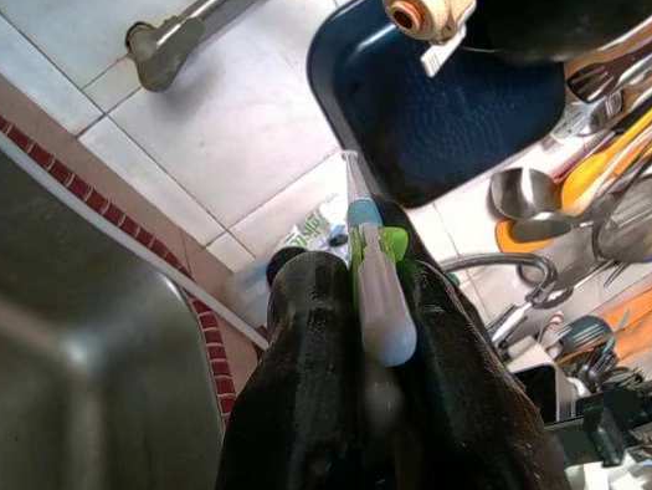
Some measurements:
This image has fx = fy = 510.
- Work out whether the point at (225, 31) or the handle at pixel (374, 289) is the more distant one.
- the point at (225, 31)
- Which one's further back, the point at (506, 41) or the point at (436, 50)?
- the point at (506, 41)
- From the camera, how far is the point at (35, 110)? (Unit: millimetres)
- 426 mm
